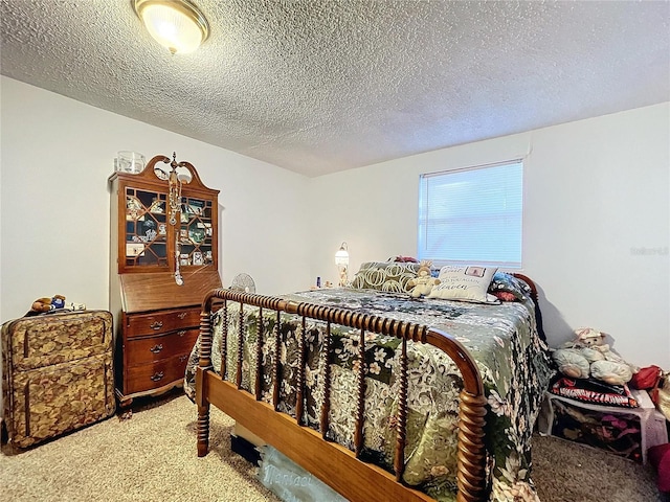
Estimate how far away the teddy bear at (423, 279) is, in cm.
247.9
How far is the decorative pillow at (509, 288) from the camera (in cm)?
229.5
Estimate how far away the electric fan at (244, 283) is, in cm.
307.8
